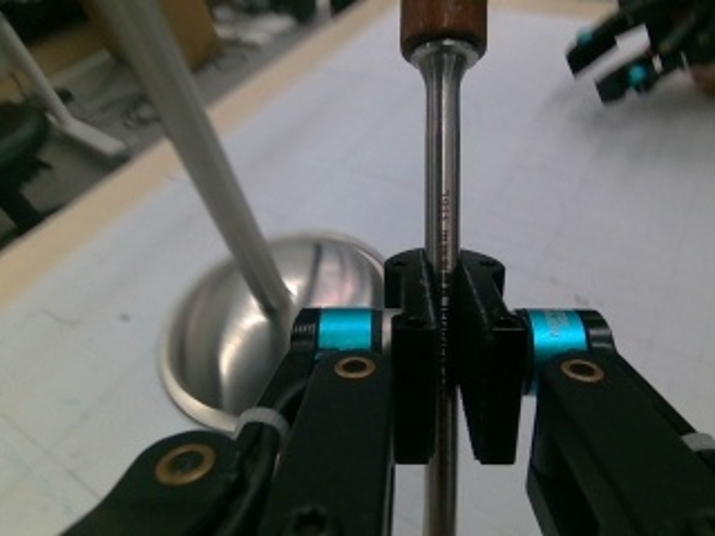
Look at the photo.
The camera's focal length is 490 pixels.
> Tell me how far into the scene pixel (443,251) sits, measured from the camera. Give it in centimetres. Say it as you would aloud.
Ten centimetres
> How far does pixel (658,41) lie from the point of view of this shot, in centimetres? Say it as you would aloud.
Thirty-six centimetres
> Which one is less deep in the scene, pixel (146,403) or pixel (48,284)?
Pixel (146,403)
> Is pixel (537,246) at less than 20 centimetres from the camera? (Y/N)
N
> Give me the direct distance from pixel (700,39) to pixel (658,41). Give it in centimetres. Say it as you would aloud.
Six centimetres
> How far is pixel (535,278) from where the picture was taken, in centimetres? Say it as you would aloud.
Twenty-nine centimetres
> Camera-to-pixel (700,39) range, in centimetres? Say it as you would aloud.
Thirty centimetres
